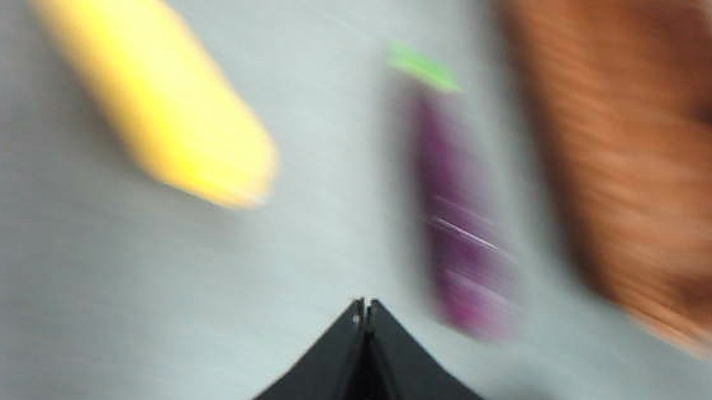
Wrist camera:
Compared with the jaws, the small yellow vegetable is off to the left.
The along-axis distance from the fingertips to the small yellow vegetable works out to fifteen centimetres.
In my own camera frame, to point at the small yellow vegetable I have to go up.
